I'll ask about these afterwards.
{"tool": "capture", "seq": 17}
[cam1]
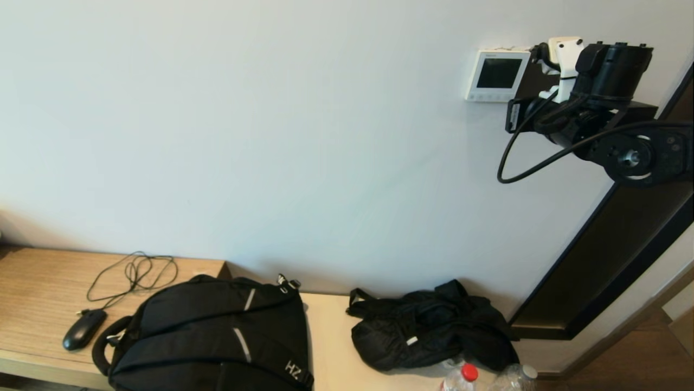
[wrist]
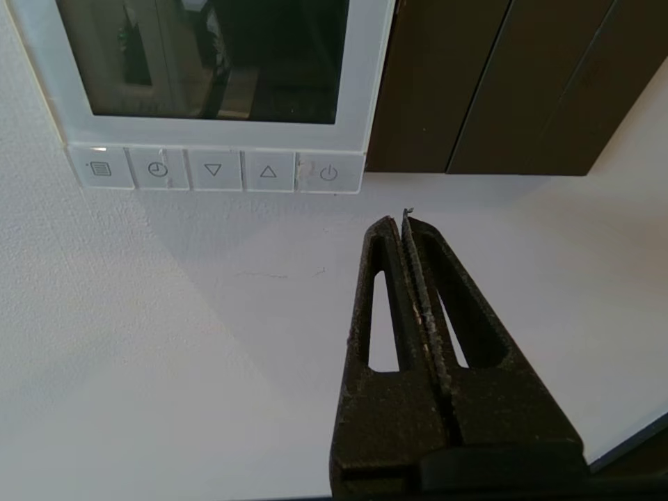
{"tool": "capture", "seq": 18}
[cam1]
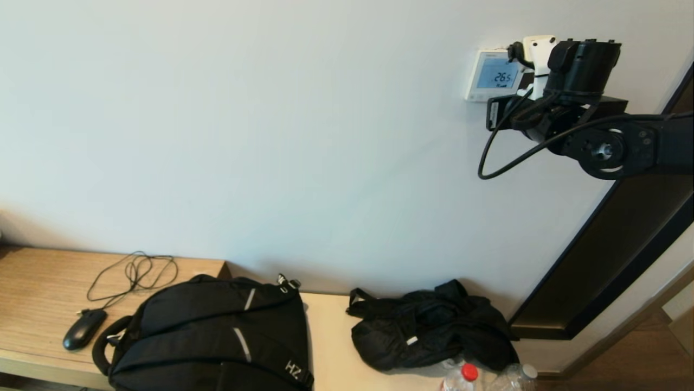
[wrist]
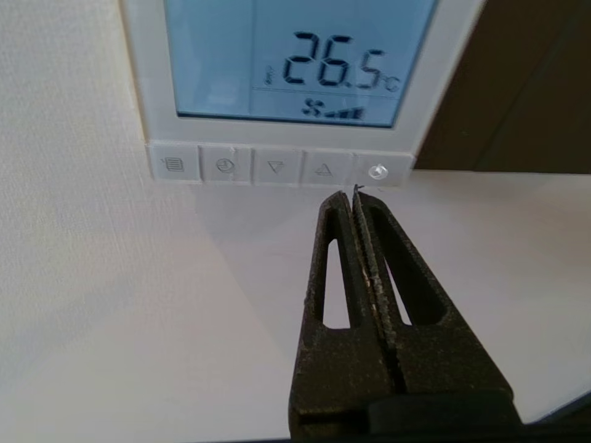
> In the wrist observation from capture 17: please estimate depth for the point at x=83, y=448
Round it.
30 centimeters
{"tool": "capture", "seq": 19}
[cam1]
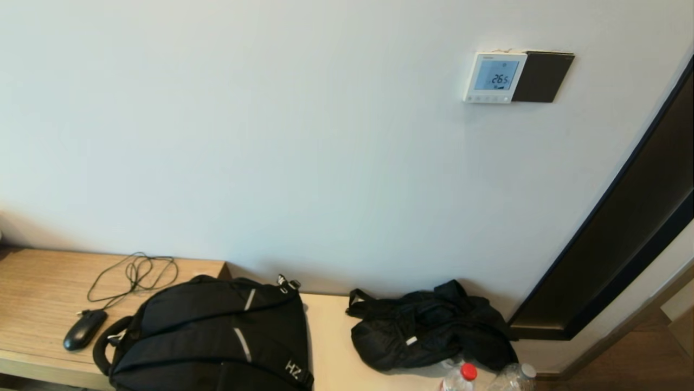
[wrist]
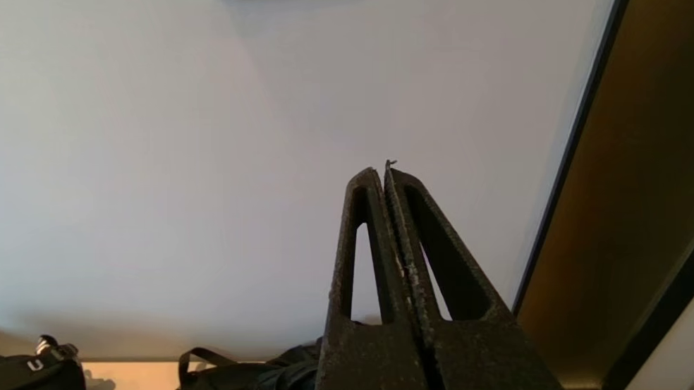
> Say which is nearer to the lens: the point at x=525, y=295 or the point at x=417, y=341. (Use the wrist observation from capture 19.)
the point at x=417, y=341
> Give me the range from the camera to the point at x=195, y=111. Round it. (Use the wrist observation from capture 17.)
11 centimeters
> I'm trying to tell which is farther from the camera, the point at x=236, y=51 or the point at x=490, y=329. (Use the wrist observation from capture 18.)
the point at x=490, y=329
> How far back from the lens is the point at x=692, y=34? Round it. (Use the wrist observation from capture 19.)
51 centimeters
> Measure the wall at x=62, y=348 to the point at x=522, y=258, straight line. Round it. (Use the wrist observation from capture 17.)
22 centimeters
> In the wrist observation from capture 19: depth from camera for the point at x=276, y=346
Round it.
90 centimeters
